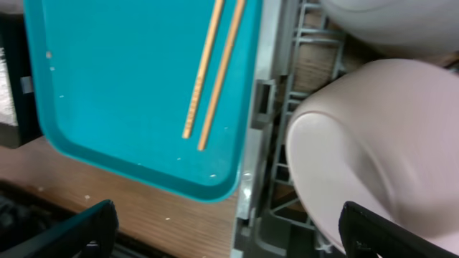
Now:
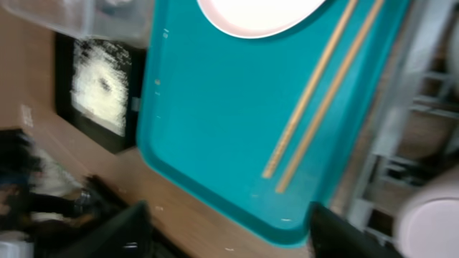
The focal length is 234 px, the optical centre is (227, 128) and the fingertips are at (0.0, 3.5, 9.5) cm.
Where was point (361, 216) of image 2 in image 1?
[257, 146]
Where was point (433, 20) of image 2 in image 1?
out of view
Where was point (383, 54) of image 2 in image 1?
out of view
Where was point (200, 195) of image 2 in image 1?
[125, 171]
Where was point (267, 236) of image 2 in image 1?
[199, 196]
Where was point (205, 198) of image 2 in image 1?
[131, 174]
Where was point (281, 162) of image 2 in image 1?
[197, 119]
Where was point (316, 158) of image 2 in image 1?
[228, 108]
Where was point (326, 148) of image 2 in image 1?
[236, 96]
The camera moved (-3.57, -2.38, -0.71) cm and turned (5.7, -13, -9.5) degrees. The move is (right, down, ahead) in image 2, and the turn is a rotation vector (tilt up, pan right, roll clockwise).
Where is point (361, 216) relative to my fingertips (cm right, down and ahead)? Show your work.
In image 1: (257, 146)
Lens distortion: small
Corrected for the turn = (257, 146) rotated by (-5.7, 13, 9.5) degrees = (308, 181)
Parallax in x = 308 - 361 = -53 px
Pixels from centre = 308 - 227 = 81 px
Depth = (focal length * move right - pixels from centre * move ahead) / parallax = (234 * (-3.57) - 81 * (-0.71)) / (-53) = (-835.38 - (-57.51)) / (-53) = -777.87 / (-53) = 14.7 cm
Right of the camera ~ 8.6 cm
Down from the camera ~ 5.6 cm
From the fingertips = (right, down, depth) - fingertips = (8.6, 5.6, 14.7) - (0.0, 3.5, 9.5) = (8.6, 2.1, 5.2) cm
Is that point where the fingertips would close? no
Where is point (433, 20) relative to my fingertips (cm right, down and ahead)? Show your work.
In image 1: out of view, so can't triangulate
Depth ~ 14.1 cm
Right of the camera ~ 12.6 cm
Down from the camera ~ -6.6 cm
From the fingertips = (right, down, depth) - fingertips = (12.6, -6.6, 14.1) - (0.0, 3.5, 9.5) = (12.6, -10.1, 4.6) cm
Is that point where the fingertips would close? no
